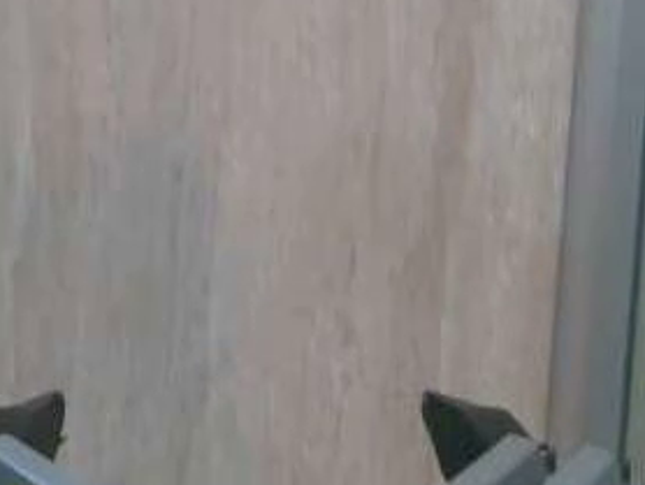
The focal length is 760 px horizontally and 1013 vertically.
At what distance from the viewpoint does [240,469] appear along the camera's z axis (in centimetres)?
51.0

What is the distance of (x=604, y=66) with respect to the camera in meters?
0.52

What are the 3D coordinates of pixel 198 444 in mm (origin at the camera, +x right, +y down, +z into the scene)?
(-82, 100, 502)

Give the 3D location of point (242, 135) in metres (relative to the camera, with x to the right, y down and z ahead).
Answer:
(-0.052, -0.053, 0.491)

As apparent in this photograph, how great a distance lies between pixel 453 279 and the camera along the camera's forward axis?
20.95 inches

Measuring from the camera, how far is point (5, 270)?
0.46 m

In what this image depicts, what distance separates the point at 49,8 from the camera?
45.5 cm

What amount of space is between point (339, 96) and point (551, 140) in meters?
0.15

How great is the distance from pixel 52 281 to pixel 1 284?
0.03m

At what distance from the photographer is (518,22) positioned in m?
0.53

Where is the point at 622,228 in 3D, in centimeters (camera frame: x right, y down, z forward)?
(18.9, -0.9, 51.2)

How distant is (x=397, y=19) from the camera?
20.02 inches

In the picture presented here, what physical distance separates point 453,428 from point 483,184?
365 mm

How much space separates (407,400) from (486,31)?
19.5 cm

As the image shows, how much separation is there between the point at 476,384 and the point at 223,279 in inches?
7.19

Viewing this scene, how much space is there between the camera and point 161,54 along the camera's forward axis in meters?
0.47

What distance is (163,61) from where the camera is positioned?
475 mm

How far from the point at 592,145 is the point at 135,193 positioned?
30.2 centimetres
